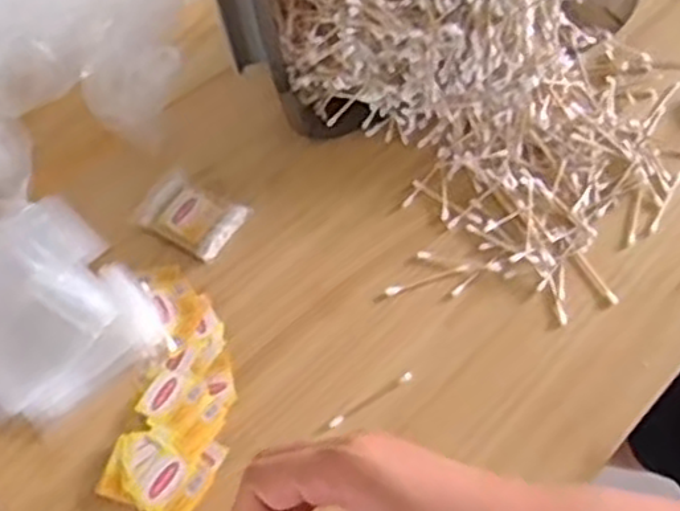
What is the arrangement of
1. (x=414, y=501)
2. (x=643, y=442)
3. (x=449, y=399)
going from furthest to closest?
(x=643, y=442), (x=449, y=399), (x=414, y=501)

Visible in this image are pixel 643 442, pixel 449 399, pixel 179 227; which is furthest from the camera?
pixel 643 442

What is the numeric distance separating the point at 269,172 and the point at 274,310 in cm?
21.2

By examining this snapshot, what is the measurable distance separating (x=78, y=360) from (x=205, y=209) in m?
0.162

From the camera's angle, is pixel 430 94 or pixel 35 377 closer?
pixel 35 377

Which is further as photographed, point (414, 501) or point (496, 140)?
point (496, 140)

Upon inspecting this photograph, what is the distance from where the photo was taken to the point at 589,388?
67.5 centimetres

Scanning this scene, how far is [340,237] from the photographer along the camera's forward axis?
2.439 ft

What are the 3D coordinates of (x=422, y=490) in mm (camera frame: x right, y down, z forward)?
(33, 93, 348)

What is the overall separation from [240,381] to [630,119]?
43.2 centimetres

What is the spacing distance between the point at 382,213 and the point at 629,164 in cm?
23.0

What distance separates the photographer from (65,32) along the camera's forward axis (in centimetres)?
73.8

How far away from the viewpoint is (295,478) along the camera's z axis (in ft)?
1.190

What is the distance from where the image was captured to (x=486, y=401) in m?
0.678

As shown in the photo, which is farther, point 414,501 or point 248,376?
point 248,376

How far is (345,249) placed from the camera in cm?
73.7

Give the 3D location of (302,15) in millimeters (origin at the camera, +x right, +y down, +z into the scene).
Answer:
(-32, -206, 740)

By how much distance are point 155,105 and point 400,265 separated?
0.256 meters

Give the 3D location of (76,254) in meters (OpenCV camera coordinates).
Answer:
(-0.214, -0.001, 0.731)

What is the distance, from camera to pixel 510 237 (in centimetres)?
73.9

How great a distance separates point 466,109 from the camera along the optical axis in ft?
2.546

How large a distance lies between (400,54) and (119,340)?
0.330 meters

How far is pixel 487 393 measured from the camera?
679mm
